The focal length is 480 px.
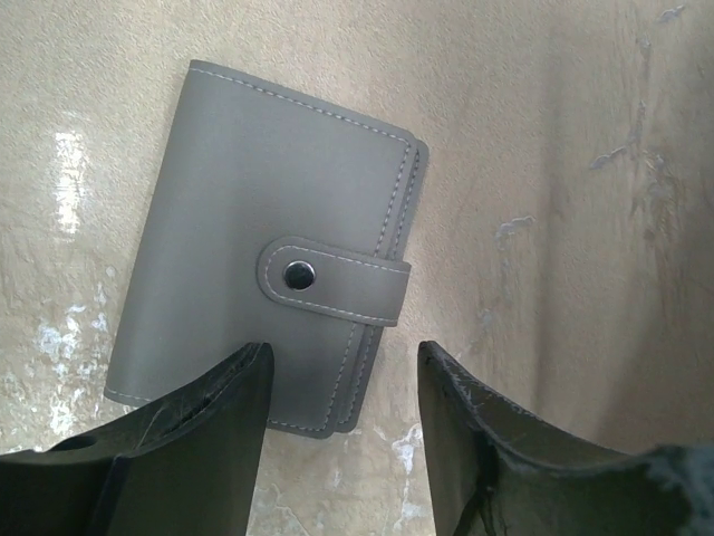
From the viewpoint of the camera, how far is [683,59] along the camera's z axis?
0.187 m

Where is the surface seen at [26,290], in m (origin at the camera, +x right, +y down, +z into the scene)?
(-0.100, 0.007, 0.146)

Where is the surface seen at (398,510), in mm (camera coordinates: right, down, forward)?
(15, 89, 173)

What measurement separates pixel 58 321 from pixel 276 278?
6.8 centimetres

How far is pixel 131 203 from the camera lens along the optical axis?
151 millimetres

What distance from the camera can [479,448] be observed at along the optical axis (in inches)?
2.82

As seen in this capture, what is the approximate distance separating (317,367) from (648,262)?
0.138 meters

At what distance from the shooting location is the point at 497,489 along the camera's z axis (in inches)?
2.37

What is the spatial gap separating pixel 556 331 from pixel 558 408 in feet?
0.100

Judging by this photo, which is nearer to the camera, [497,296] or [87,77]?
[87,77]

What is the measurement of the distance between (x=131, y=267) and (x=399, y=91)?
0.348ft

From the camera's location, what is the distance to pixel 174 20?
0.151 metres

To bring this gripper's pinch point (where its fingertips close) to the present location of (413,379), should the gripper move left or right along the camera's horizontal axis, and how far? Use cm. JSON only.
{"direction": "right", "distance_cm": 2.5}

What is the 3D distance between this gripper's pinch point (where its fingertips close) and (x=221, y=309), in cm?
4.3

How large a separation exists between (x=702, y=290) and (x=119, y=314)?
0.731ft

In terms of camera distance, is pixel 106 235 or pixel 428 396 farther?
pixel 106 235

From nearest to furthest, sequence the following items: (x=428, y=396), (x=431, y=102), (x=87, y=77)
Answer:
(x=428, y=396), (x=87, y=77), (x=431, y=102)

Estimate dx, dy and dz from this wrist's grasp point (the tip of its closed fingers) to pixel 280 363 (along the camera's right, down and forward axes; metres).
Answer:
(-0.021, 0.006, 0.013)

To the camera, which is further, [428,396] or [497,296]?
[497,296]

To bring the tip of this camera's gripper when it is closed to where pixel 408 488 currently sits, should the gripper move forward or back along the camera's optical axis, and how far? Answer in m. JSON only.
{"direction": "forward", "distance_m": 0.025}

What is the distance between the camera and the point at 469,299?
0.571 ft

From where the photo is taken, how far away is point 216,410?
9.2 centimetres

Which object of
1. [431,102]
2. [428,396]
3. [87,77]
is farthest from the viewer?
[431,102]

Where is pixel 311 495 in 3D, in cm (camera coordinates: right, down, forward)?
(-1.6, 7.9, 16.7)

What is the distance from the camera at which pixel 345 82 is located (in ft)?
0.531

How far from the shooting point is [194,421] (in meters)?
0.084

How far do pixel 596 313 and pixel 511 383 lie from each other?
0.145 ft
